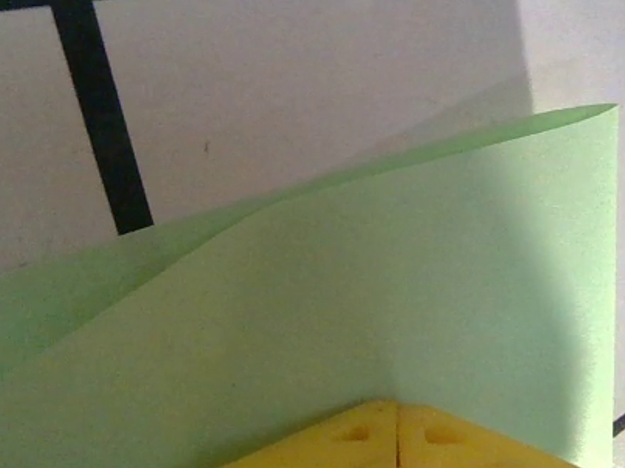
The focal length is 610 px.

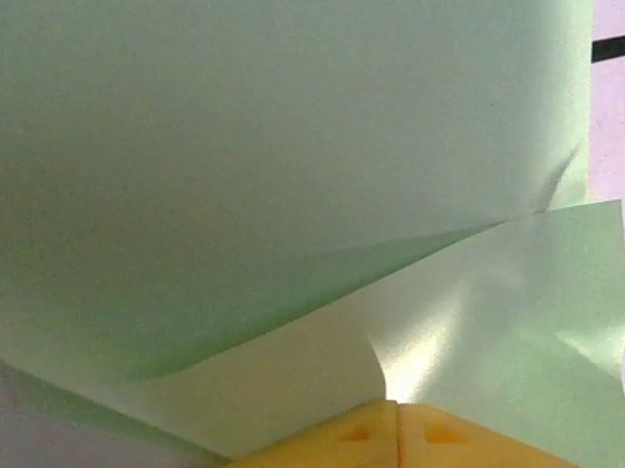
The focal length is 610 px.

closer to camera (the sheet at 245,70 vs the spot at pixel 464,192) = sheet at 245,70
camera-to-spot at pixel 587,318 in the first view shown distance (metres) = 0.110
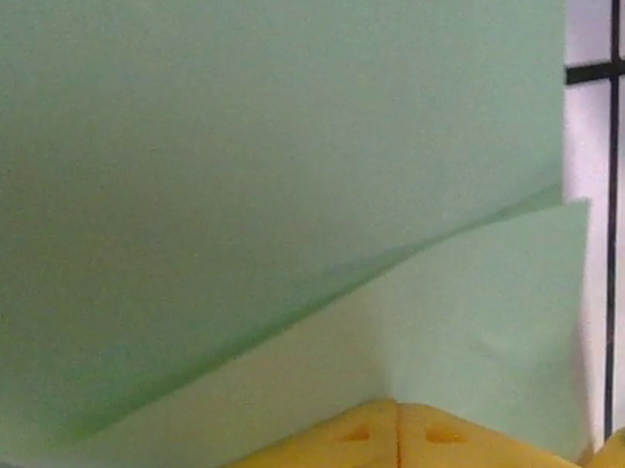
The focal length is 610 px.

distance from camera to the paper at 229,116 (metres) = 0.071
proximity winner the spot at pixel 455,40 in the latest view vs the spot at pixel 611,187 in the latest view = spot at pixel 455,40 in the latest view
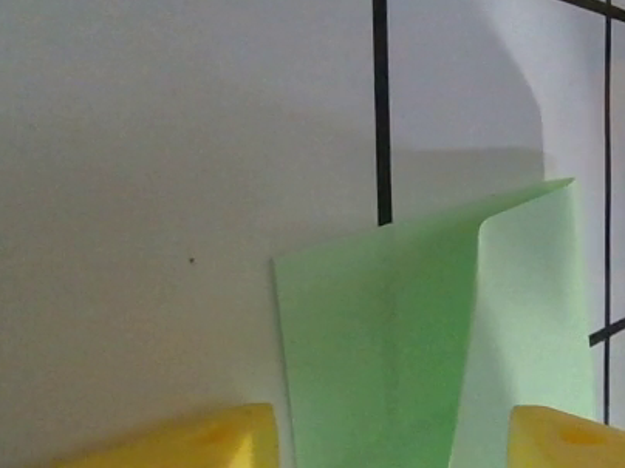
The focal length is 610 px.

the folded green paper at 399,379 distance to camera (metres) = 0.124
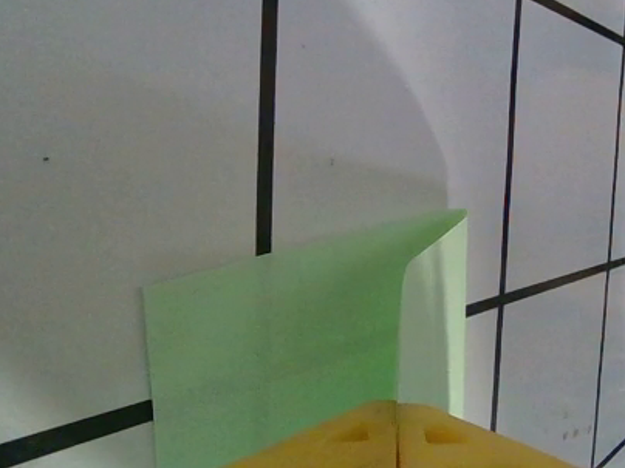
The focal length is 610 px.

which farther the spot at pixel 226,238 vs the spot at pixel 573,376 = spot at pixel 573,376
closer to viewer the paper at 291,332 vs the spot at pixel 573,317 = paper at 291,332
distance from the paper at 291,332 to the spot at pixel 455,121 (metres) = 0.076
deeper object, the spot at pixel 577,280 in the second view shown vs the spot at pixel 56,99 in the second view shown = spot at pixel 577,280 in the second view shown
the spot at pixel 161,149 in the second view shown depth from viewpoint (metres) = 0.068
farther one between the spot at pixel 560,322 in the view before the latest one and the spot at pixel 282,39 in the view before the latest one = spot at pixel 560,322 in the view before the latest one
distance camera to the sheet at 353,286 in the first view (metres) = 0.085
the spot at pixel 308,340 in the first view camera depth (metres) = 0.084
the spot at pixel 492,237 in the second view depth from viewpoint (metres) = 0.101
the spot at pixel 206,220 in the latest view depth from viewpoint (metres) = 0.114
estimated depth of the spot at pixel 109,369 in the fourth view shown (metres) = 0.086
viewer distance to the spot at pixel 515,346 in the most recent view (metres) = 0.207
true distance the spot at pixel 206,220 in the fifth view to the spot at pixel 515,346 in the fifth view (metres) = 0.136
